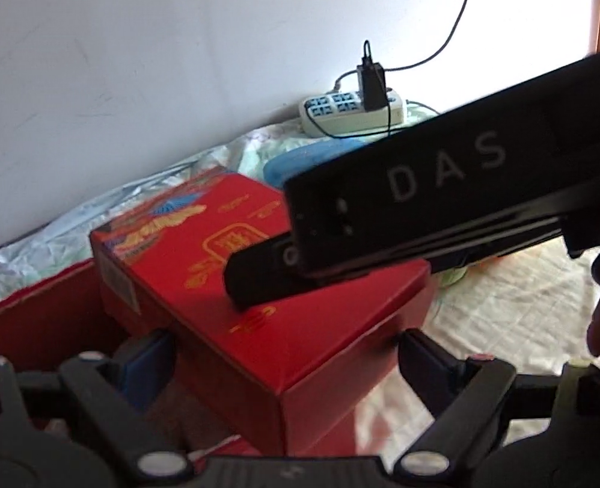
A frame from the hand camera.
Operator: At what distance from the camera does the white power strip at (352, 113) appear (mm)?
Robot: Its depth is about 678 mm.
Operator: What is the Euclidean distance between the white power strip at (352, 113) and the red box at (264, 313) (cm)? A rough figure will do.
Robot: ~60 cm
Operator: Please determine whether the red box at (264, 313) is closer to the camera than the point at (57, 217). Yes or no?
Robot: yes
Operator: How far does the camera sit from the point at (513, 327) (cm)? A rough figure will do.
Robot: Estimated at 39 cm.
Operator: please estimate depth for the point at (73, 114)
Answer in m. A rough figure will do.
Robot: It's roughly 0.56 m from the lens.
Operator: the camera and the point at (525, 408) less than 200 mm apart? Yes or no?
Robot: yes
